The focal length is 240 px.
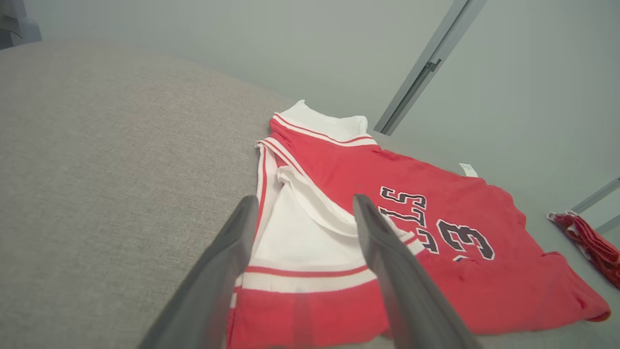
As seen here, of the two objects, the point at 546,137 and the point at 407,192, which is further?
the point at 546,137

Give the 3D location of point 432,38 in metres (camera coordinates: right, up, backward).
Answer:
(0.316, 0.383, -0.594)

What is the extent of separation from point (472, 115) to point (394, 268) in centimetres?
85.6

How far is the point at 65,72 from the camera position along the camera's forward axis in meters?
0.24

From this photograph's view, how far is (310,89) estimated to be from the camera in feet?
2.19

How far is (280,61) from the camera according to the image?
617 mm

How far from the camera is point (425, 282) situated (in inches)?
2.55

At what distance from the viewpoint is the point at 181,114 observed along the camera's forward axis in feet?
0.82

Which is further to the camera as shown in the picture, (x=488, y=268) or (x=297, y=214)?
(x=488, y=268)

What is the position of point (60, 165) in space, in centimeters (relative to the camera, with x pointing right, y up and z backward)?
(-17.9, 1.5, -16.1)

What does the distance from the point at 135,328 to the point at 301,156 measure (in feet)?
0.63

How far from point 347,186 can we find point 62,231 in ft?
0.73

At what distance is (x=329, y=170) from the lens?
258 mm

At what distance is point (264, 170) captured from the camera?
22.5 centimetres

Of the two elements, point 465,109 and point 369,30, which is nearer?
point 369,30

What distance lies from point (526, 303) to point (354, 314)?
7.93 inches

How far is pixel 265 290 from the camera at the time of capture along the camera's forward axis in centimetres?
14.6

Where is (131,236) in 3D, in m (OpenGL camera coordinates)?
(-0.114, -0.032, -0.148)

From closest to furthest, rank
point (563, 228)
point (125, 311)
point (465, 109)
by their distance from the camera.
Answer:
point (125, 311)
point (563, 228)
point (465, 109)

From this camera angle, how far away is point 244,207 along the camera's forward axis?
94mm

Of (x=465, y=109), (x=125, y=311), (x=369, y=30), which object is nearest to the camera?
(x=125, y=311)

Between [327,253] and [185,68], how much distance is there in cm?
33.6

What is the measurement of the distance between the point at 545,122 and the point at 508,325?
0.85 metres
